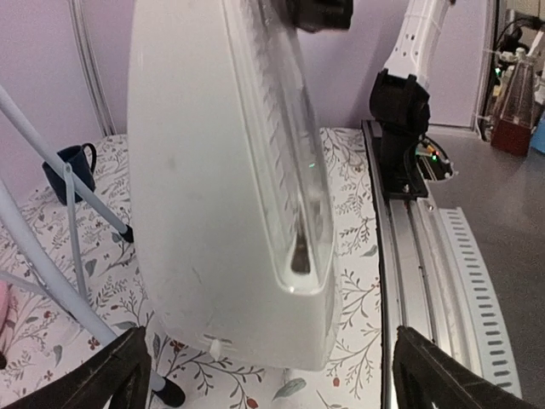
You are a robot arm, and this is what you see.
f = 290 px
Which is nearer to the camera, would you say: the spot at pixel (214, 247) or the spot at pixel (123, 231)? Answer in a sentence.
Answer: Between the spot at pixel (214, 247) and the spot at pixel (123, 231), the one that comes first in depth is the spot at pixel (214, 247).
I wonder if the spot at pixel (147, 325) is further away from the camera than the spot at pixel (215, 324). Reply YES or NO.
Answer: YES
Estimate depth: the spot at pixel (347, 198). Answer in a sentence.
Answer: The camera depth at the spot at pixel (347, 198) is 0.405 meters.
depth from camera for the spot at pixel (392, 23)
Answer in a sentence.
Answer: From where the picture was taken, the spot at pixel (392, 23) is about 0.496 meters away.
